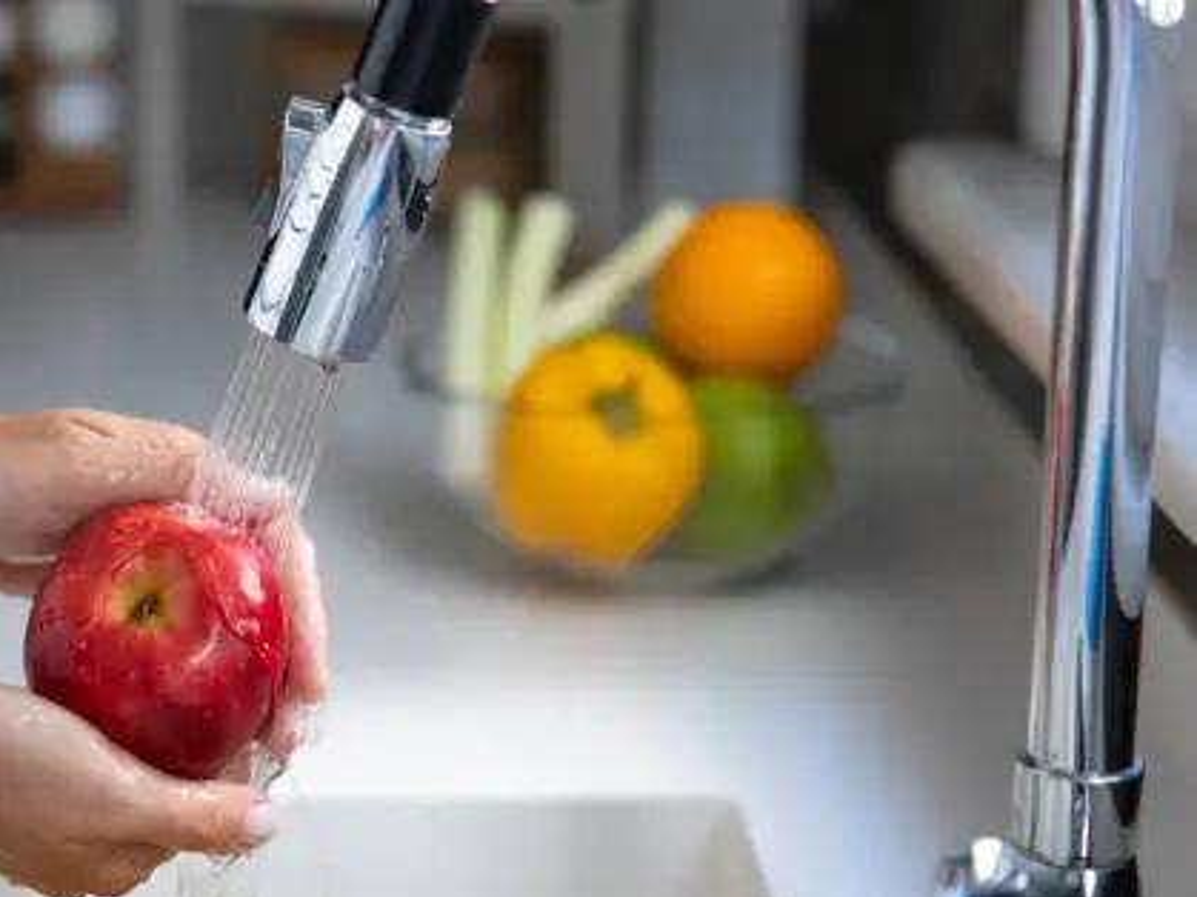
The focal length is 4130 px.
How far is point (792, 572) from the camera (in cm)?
166.0
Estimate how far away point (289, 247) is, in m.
1.09
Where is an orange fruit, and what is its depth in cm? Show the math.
Location: (749, 292)
Edges: (652, 318), (841, 269)
Size in pixels = sqrt((841 - 652)^2 + (318 - 269)^2) = 195 px
Actual size ≈ 7.7 cm
Depth = focal length * actual size / size in pixels = 4130 * 7.7 / 195 = 163.1 cm
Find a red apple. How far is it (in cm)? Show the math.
Location: (164, 635)
Edges: (87, 524), (241, 752)
Size in pixels = sqrt((241 - 87)^2 + (752 - 524)^2) = 275 px
Actual size ≈ 8.0 cm
Depth = focal length * actual size / size in pixels = 4130 * 8.0 / 275 = 120.1 cm
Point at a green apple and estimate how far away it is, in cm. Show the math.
Location: (752, 469)
Edges: (729, 561), (769, 384)
Size in pixels = sqrt((769 - 729)^2 + (561 - 384)^2) = 181 px
Actual size ≈ 7.0 cm
Depth = focal length * actual size / size in pixels = 4130 * 7.0 / 181 = 159.7 cm
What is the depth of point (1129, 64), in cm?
111.6
